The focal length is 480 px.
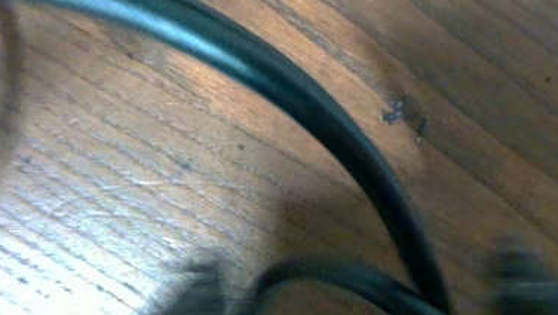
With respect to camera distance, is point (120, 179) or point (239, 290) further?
point (120, 179)

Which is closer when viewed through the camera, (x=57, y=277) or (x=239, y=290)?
(x=239, y=290)

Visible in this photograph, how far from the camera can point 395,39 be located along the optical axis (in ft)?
0.45

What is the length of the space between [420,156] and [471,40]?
1.57 inches

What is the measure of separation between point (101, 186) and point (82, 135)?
0.046 ft

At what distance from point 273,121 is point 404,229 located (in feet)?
0.15

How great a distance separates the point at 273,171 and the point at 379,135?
0.100 feet

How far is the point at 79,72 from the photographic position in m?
0.13

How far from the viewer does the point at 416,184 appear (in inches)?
5.15

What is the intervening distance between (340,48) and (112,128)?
0.211 ft

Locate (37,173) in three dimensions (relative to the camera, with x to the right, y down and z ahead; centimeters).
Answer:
(-5.8, 0.3, 12.8)

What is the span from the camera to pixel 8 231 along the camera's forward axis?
0.13 meters

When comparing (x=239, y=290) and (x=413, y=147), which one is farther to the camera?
(x=413, y=147)

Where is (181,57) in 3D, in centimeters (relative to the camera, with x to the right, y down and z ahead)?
(-2.6, -2.7, 13.3)

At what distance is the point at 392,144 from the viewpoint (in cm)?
13.2

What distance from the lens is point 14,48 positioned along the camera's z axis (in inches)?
5.19

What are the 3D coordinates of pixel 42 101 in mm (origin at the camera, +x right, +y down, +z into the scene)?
(-59, -14, 130)

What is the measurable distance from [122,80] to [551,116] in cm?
12.3

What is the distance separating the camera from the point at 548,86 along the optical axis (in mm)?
136

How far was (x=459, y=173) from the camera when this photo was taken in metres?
0.13

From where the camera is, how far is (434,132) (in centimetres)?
13.3
